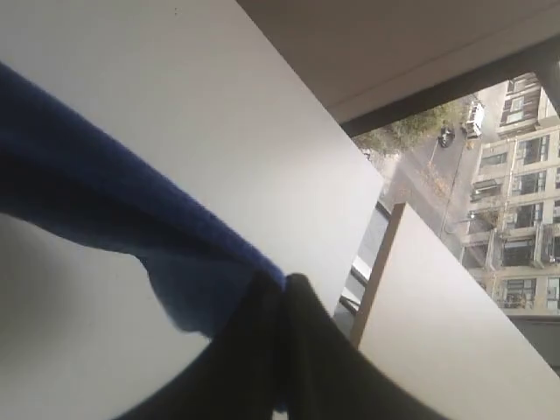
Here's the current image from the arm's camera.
<question>Give me the range from the camera to point (252, 163). Answer in cm.</question>
<answer>54.8 cm</answer>
<question>From the camera, how far is point (131, 65)? Answer in cm.</question>
<answer>46.6 cm</answer>
<question>Checking: how far is point (276, 223) from my camera right now? Answer in cm.</question>
<answer>55.5 cm</answer>
